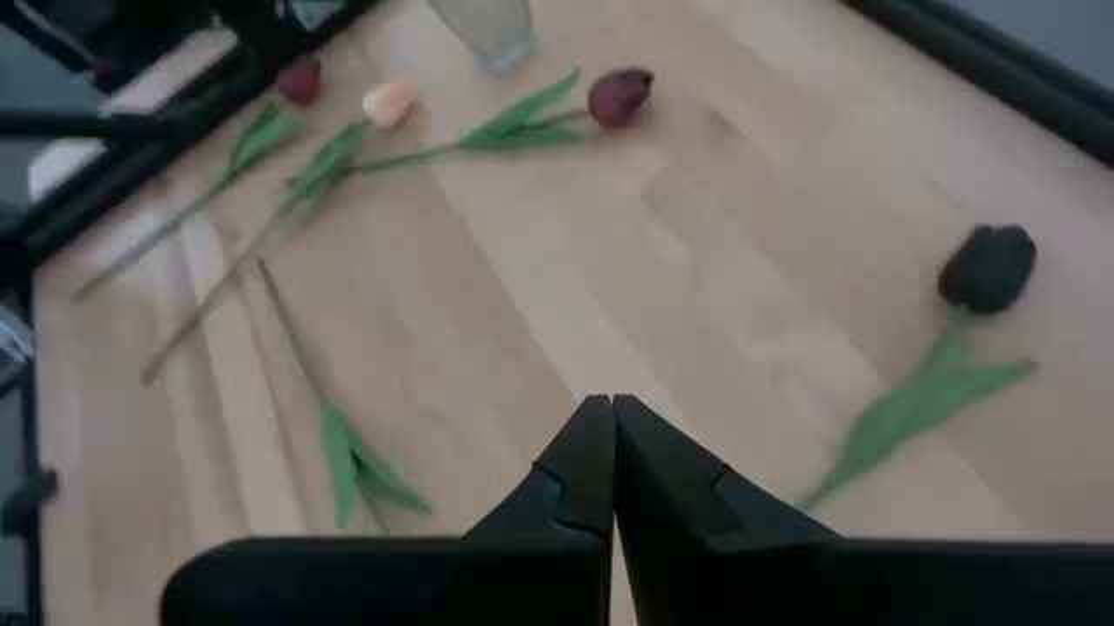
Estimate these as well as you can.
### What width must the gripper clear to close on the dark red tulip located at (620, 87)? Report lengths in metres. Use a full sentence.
The span of the dark red tulip located at (620, 87) from edge to edge is 0.034 m.

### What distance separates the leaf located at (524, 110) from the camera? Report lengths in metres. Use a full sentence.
From the viewpoint of this photo, the leaf located at (524, 110) is 0.409 m away.

